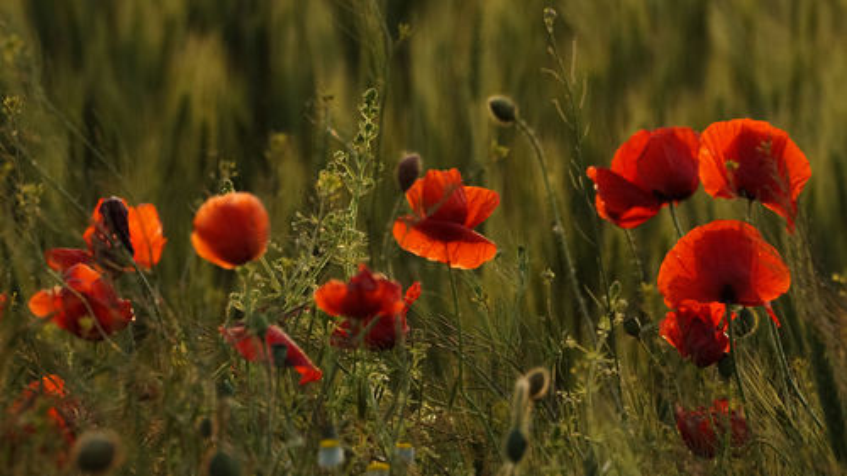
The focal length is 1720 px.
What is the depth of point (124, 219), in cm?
101.8
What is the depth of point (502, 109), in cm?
91.3
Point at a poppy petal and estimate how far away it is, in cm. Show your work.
Pixel: (444, 243)
Opposite edges: (393, 229), (493, 256)
Size in pixels = sqrt((493 - 393)^2 + (256 - 229)^2) = 104 px
Actual size: about 6.2 cm
Depth = focal length * actual size / size in pixels = 1720 * 6.2 / 104 = 102.5 cm
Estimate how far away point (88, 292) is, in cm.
93.3
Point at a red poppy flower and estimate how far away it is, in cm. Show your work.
Pixel: (722, 266)
Opposite edges: (659, 268), (785, 266)
Size in pixels = sqrt((785 - 659)^2 + (268 - 266)^2) = 126 px
Actual size: about 7.1 cm
Depth = focal length * actual size / size in pixels = 1720 * 7.1 / 126 = 96.9 cm
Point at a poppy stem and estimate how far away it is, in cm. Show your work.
Pixel: (556, 219)
Opposite edges: (520, 117), (595, 339)
Size in pixels = sqrt((595 - 520)^2 + (339 - 117)^2) = 234 px
Actual size: about 12.0 cm
Depth = focal length * actual size / size in pixels = 1720 * 12.0 / 234 = 88.2 cm
